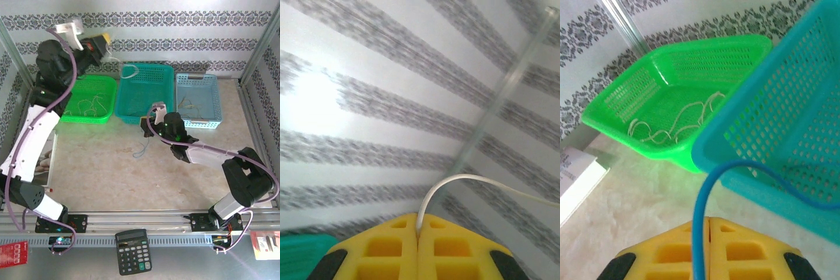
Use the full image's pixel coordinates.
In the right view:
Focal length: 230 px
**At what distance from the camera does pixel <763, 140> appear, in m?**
0.286 metres

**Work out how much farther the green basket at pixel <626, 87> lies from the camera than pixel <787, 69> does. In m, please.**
0.261 metres

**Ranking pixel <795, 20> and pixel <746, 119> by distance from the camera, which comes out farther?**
pixel <795, 20>

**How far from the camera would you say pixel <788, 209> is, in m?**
0.153 metres

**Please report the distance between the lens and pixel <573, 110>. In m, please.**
0.636 metres

